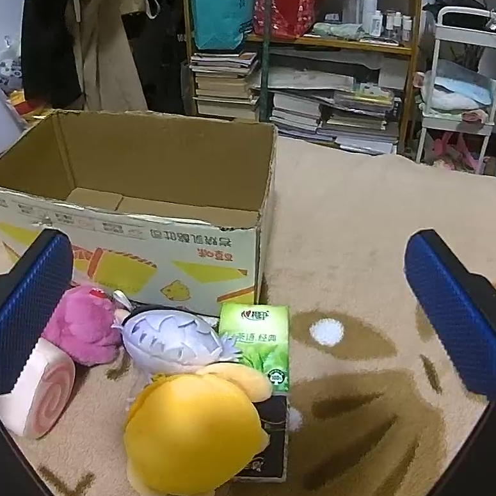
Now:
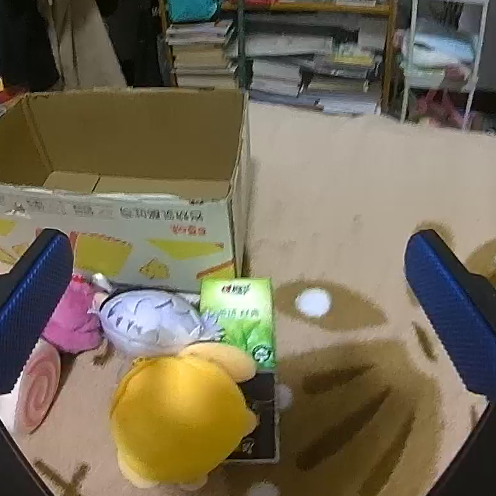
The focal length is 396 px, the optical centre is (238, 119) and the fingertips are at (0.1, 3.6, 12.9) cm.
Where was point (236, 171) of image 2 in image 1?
[265, 202]
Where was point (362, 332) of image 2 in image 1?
[372, 362]
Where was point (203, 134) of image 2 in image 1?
[231, 163]
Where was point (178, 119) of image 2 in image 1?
[210, 148]
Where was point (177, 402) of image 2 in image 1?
[191, 418]
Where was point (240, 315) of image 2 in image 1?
[258, 340]
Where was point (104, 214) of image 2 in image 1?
[133, 234]
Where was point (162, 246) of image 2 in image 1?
[187, 269]
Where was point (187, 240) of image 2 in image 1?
[213, 264]
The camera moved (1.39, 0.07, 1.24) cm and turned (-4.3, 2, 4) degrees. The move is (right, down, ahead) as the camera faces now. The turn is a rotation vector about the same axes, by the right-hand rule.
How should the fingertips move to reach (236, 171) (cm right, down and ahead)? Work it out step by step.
Match in image 1: (265, 202)
Lens distortion: small
Without the rotation = (265, 202) rotated by (4.3, -2, -4) degrees = (256, 170)
Shift in x = 256 - 236 = 20 px
Pixels from centre = 256 - 238 = 18 px
Depth = (focal length · move right - pixels from centre · move ahead) / shift = (396 · 1.39 - 18 · 1.24) / 20 = (550.44 - 22.32) / 20 = 528.12 / 20 = 26.4 cm
Right of the camera = (x - centre x) · depth / focal length = (236 - 238) · 26.4 / 396 = -0.1 cm
Down from the camera = (y - centre y) · depth / focal length = (171 - 119) · 26.4 / 396 = 3.5 cm
Offset = (right, down, depth) - fingertips = (-0.1, 3.5, 26.4) - (0.1, 3.6, 12.9) = (-0.2, -0.1, 13.5) cm
Is that point where the fingertips would close? no
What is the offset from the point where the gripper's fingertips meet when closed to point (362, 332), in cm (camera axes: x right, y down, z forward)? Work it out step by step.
Match in image 1: (372, 362)
Lens distortion: too large to triangulate
Depth ≈ 26.0 cm
Right of the camera ≈ 9.5 cm
Down from the camera ≈ 16.2 cm
Offset = (right, down, depth) - fingertips = (9.5, 16.2, 26.0) - (0.1, 3.6, 12.9) = (9.4, 12.6, 13.1) cm
Is that point where the fingertips would close? no
